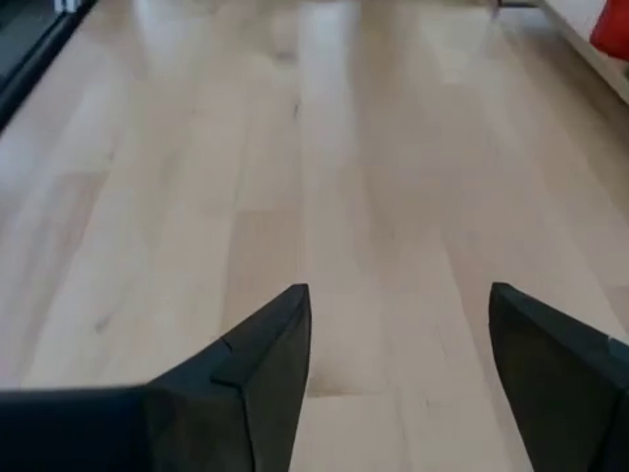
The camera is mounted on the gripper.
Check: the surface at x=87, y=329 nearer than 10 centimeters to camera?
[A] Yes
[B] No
B
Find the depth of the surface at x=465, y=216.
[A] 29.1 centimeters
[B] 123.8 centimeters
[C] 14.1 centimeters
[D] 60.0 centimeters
A
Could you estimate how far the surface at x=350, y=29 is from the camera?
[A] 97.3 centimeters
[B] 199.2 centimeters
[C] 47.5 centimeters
C
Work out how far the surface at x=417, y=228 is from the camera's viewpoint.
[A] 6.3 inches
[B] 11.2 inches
B
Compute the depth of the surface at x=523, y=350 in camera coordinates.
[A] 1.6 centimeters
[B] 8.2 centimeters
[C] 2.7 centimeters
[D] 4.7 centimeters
B
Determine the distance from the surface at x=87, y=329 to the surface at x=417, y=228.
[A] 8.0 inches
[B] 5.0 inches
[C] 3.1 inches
A
